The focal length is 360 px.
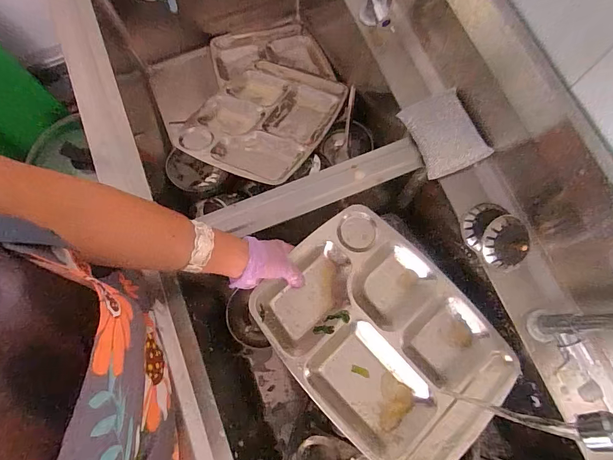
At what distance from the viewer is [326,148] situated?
79.0 cm

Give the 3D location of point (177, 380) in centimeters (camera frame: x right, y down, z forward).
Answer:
(-16.5, 19.3, 46.8)

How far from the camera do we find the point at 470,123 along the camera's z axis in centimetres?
53.7

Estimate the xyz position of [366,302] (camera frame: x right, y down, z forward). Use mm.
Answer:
(88, 106, 534)

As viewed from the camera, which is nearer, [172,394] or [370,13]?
[172,394]

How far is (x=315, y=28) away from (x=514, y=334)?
775mm

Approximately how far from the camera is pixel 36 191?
286mm

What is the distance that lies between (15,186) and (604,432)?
1.458 ft

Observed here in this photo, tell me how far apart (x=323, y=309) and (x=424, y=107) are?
1.107ft

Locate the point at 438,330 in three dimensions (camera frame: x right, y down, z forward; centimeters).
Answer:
(19.3, 14.6, 53.2)

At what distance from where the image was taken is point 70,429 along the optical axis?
0.622ft

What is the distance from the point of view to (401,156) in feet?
1.783

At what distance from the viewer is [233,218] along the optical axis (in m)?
0.529

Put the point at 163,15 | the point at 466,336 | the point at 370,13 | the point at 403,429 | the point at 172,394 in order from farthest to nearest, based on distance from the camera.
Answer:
the point at 163,15 > the point at 370,13 > the point at 466,336 > the point at 403,429 > the point at 172,394

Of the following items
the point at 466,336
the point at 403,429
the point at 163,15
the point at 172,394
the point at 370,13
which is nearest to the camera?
the point at 172,394

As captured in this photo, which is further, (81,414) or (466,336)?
(466,336)

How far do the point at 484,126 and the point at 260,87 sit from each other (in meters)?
0.472

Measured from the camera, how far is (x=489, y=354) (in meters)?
0.509

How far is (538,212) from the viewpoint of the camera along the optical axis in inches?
20.22

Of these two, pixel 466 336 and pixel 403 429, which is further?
pixel 466 336

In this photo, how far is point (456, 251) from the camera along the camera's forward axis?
1.847 ft

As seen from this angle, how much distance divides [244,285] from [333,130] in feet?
1.393

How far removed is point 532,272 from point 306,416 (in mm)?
456
